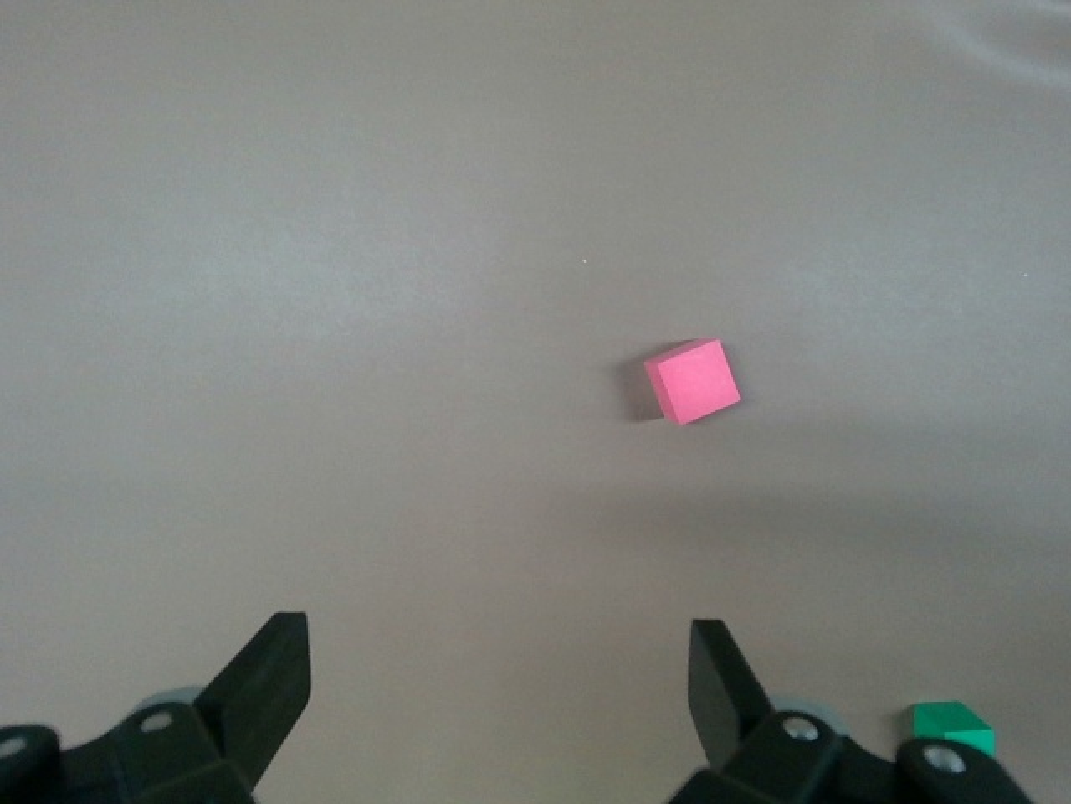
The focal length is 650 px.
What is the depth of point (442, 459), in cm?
63.6
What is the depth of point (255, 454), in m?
0.630
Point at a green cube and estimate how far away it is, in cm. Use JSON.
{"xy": [942, 719], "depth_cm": 65.4}
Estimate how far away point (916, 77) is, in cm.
60.8
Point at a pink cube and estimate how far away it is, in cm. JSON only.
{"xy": [693, 381], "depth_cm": 57.4}
